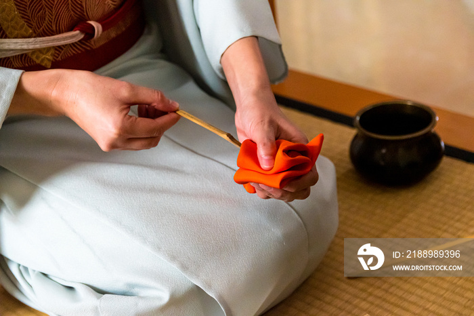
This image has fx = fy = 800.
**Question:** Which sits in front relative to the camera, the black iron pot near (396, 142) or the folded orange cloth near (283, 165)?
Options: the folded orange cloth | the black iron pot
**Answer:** the folded orange cloth

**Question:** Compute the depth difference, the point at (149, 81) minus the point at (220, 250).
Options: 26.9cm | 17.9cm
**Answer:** 17.9cm

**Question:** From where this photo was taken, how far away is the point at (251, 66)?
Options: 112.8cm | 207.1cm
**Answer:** 112.8cm

